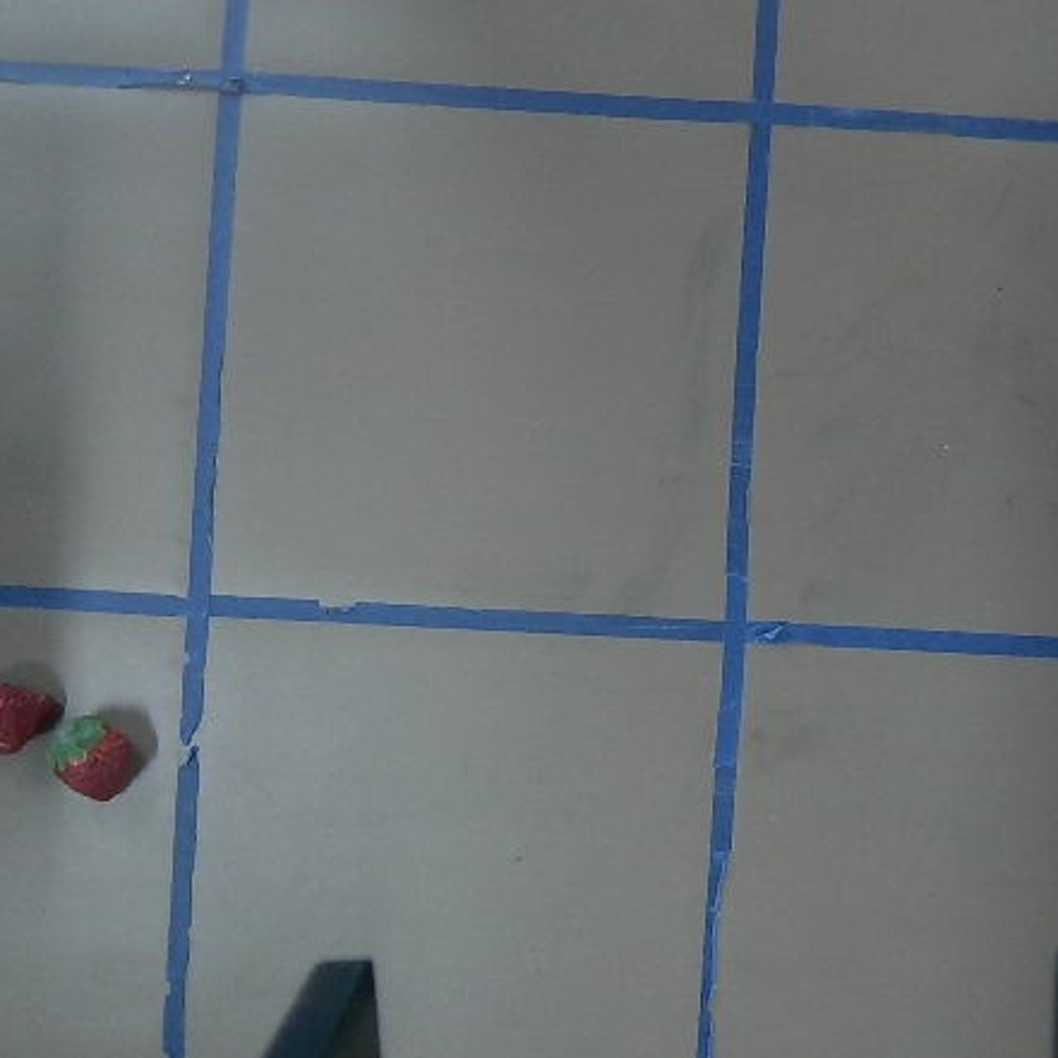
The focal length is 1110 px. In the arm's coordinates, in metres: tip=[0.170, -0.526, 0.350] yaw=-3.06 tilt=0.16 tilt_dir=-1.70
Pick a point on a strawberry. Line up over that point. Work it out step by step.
Strawberry: at (5, 718)
Going straight down, the gripper lands at: (636, 751)
Offset right in the picture ≈ -0.273 m
Offset up in the picture ≈ 0.023 m
Picture right, in the arm's axes = (cos(yaw), sin(yaw)) = (cos(-3.06), sin(-3.06)) = (-0.997, -0.082)
Picture up, in the arm's axes = (-sin(yaw), cos(yaw)) = (0.082, -0.997)
Move = offset right × picture right + offset up × picture up = -0.273 × (-0.997, -0.082) + 0.023 × (0.082, -0.997) = (0.274, -0.001) m
Goal = tip + move = (0.170, -0.526) + (0.274, -0.001) = (0.444, -0.527) m
Length of the move = √(0.274² + (-0.001)²) = 0.274 m
Lined up before the move (within 0.02 m)? 0.274 ≥ 0.02, so no
